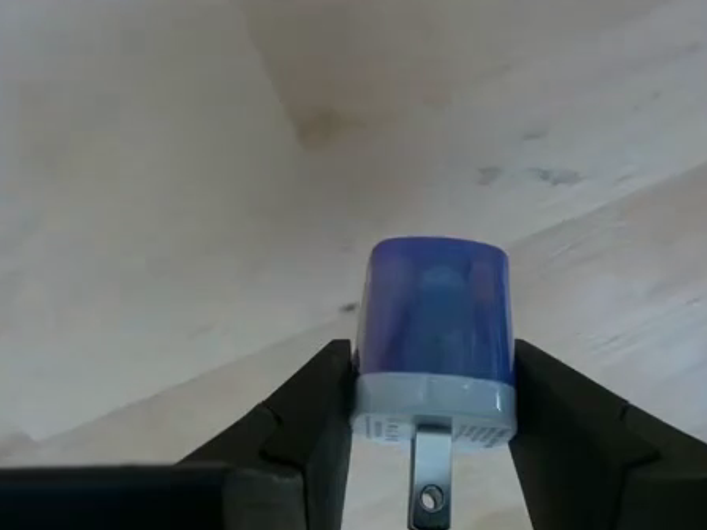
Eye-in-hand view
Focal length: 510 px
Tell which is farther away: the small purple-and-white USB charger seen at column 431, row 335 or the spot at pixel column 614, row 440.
The small purple-and-white USB charger seen at column 431, row 335
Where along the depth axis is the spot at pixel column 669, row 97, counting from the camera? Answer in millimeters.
115 mm
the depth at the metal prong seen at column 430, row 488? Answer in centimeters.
8.1 cm
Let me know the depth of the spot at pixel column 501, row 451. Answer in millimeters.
197 mm
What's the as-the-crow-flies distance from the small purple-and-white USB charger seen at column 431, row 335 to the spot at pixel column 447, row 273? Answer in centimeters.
1.2 cm
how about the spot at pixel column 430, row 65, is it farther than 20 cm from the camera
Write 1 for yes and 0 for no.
0
